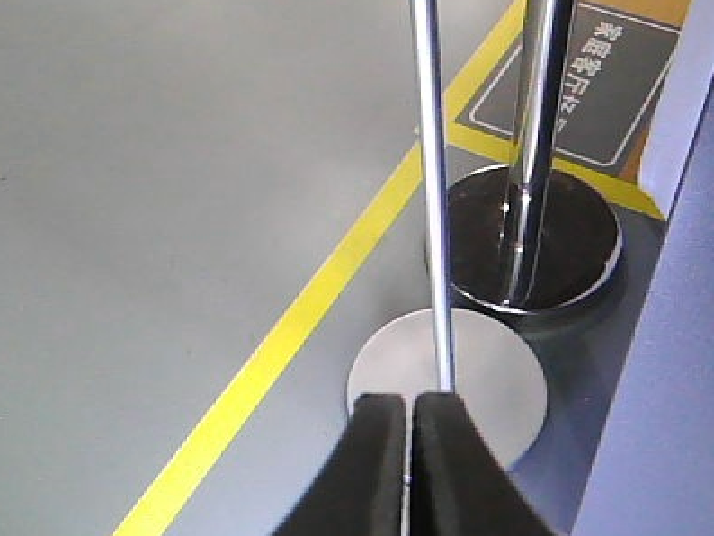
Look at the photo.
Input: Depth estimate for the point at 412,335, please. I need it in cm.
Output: around 123.2 centimetres
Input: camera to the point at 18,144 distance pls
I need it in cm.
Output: around 164.3 centimetres
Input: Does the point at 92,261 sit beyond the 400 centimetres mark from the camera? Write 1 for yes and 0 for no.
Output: 0
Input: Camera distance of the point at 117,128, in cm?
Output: around 165.1 centimetres
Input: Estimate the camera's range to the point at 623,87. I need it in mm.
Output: around 1617 millimetres
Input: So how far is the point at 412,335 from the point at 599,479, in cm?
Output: around 42.9 centimetres
